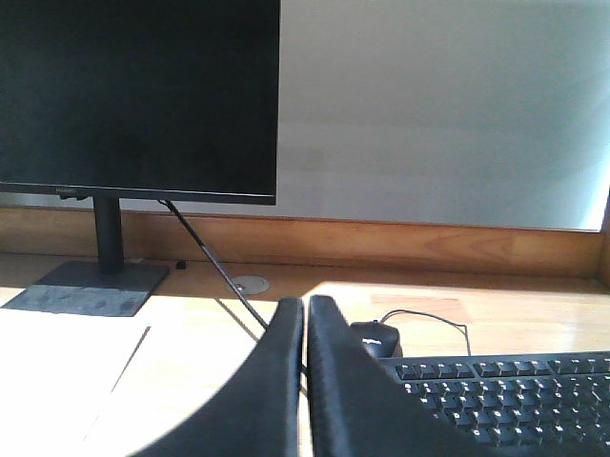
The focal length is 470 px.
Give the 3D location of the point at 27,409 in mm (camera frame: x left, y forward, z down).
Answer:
(261, 439, 184)

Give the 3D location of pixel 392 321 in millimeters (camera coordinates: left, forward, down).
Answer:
(-117, 653, 151)

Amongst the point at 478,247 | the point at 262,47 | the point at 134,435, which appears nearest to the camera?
the point at 134,435

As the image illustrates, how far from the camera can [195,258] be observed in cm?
81.7

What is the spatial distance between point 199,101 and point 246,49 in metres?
0.08

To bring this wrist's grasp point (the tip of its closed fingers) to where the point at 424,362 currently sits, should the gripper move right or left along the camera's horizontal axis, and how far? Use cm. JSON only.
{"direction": "right", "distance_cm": 12.6}

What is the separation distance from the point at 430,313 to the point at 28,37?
2.083 ft

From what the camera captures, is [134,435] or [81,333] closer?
[134,435]

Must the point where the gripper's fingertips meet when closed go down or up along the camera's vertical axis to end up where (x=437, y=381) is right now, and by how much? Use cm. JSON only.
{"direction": "down", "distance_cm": 14.2}

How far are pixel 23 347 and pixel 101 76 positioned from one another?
1.082ft

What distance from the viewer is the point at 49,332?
567 mm

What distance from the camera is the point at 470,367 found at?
50.7cm

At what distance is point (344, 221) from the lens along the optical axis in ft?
2.63

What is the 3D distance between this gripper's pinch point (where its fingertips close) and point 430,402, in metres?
0.38

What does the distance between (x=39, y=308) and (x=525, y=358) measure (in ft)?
1.98

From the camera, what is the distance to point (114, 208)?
715mm

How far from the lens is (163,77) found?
22.64 inches

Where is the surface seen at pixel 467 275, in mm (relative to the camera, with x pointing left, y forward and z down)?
(-276, 817, 110)

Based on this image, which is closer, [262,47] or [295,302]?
[295,302]

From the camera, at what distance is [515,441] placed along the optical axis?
0.41 metres

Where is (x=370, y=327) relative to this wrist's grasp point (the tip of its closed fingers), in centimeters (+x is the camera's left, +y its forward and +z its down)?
(-7.6, 45.5, 11.0)

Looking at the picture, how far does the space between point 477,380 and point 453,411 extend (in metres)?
0.06

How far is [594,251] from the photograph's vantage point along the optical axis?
822mm

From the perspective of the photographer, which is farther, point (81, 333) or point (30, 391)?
point (81, 333)

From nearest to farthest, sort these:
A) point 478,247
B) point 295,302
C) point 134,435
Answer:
point 295,302
point 134,435
point 478,247

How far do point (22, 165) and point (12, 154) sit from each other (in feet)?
0.06

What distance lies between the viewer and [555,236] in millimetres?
814
